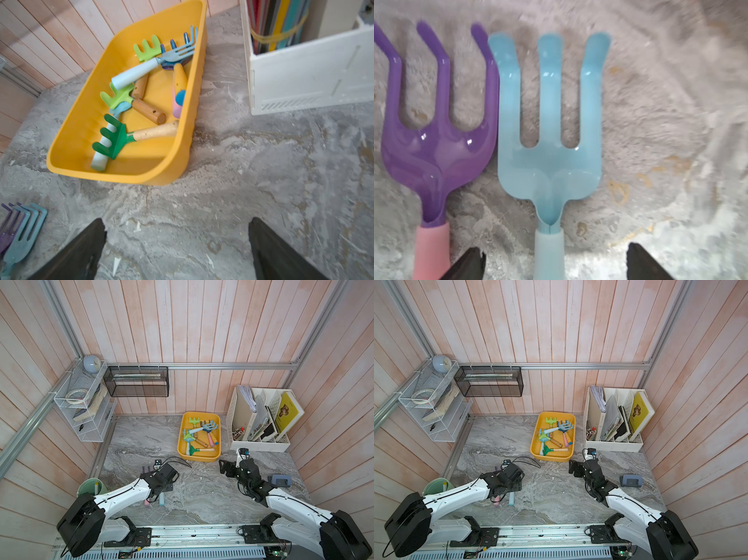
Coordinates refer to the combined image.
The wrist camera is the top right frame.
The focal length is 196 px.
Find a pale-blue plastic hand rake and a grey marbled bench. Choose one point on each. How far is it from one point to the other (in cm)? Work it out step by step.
Pale-blue plastic hand rake: at (548, 151), depth ≈ 12.3 cm
Grey marbled bench: at (702, 145), depth ≈ 12.8 cm
Gap across the image ≈ 10.1 cm
Depth gap = 12.8 - 12.3 = 0.5 cm
Straight-line distance = √(gap across the image² + depth gap²) = √(10.1² + 0.5²) = 10.1 cm
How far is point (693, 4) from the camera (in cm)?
12.8
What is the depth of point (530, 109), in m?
0.127
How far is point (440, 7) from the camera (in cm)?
12.6
